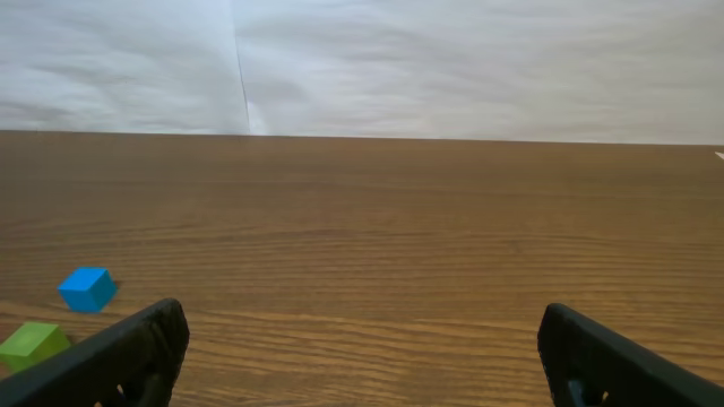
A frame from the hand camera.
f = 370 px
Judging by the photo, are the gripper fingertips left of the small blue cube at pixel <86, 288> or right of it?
right

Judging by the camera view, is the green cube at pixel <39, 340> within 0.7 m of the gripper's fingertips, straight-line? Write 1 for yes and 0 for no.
1

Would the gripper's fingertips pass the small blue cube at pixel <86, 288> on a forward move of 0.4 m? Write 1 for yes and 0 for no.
1

